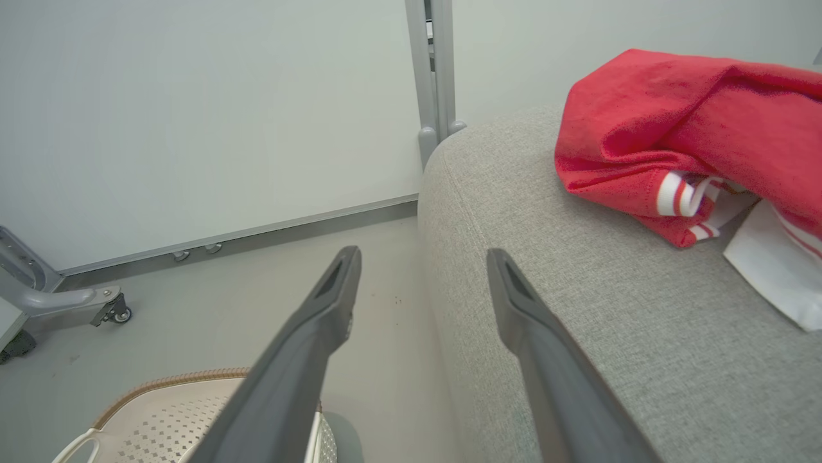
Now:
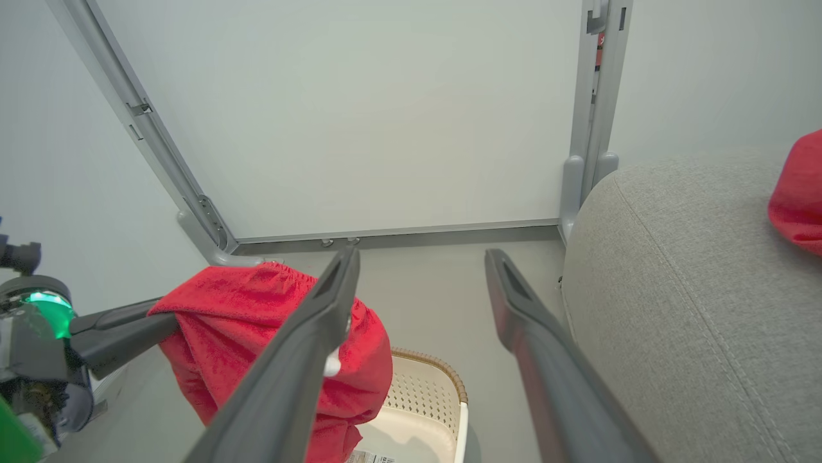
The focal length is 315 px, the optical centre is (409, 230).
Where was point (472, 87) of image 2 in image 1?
[304, 60]
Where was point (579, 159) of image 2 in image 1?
[431, 131]
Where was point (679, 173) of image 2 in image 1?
[492, 135]
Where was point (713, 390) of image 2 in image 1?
[505, 359]
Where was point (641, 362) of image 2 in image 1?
[457, 335]
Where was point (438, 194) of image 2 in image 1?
[297, 182]
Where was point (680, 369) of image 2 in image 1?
[481, 340]
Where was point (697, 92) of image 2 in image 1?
[523, 56]
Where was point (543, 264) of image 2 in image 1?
[416, 239]
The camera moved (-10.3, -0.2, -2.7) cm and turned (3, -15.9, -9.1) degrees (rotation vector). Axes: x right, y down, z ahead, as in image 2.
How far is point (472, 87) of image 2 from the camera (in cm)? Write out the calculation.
Match in image 1: (304, 60)
Lens distortion: small
Without the rotation = (304, 60) rotated by (-3, 15.9, 9.1) degrees = (421, 80)
Disparity in x = 421 - 472 = -51 px
Pixels from centre = 421 - 409 = 12 px
Depth = (focal length · move right - pixels from centre · move ahead) / disparity = (315 · (-10.3) - 12 · (-2.7)) / (-51) = (-3244.5 - (-32.4)) / (-51) = -3212.1 / (-51) = 63.0 cm
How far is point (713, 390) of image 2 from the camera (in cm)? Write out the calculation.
Match in image 1: (505, 359)
Lens distortion: too large to triangulate
Depth by eye ≈ 19.6 cm
